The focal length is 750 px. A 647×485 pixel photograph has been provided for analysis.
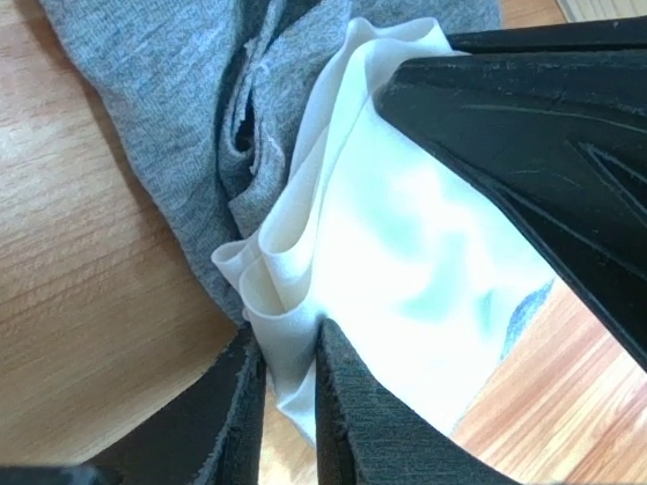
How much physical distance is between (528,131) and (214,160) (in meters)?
0.052

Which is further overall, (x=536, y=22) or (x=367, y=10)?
(x=536, y=22)

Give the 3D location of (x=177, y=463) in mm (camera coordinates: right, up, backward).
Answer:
(-16, -23, -79)

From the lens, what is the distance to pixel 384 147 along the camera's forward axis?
0.141 meters

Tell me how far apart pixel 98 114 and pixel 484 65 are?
0.063 m

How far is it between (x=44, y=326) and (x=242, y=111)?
48 mm

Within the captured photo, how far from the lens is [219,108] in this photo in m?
0.125

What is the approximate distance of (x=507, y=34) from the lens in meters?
0.132

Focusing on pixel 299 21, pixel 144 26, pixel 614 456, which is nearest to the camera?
pixel 144 26

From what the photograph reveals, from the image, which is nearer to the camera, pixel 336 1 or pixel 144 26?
pixel 144 26

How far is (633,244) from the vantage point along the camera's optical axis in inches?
5.17

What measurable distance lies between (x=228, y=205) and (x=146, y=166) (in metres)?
0.017

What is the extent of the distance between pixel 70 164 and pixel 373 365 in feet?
0.231

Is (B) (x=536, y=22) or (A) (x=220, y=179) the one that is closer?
(A) (x=220, y=179)

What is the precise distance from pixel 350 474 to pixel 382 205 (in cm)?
7.1

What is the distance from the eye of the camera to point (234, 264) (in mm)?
129

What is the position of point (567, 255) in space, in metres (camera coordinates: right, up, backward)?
(0.044, -0.002, -0.138)

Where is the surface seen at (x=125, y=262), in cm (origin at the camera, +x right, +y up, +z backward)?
(-3.4, -0.3, -12.7)

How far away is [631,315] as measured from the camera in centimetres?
13.6

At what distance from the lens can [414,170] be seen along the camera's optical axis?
0.476 feet

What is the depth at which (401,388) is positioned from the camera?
0.514ft

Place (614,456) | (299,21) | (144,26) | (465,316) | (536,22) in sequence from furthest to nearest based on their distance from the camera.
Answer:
1. (614,456)
2. (536,22)
3. (465,316)
4. (299,21)
5. (144,26)

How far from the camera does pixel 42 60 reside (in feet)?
0.357
